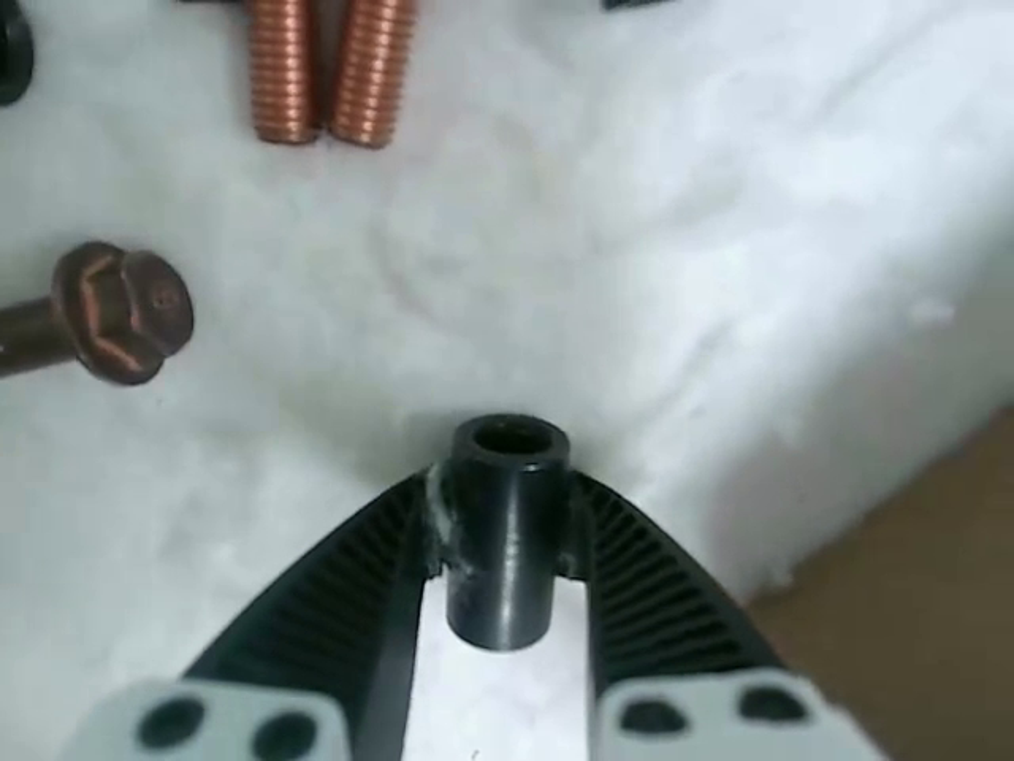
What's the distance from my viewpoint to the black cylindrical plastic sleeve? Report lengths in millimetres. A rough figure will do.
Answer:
Estimated at 118 mm.
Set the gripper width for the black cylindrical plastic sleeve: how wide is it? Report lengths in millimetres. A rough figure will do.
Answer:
19 mm, roughly.
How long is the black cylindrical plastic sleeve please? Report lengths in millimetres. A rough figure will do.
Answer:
I'd put the black cylindrical plastic sleeve at 41 mm.
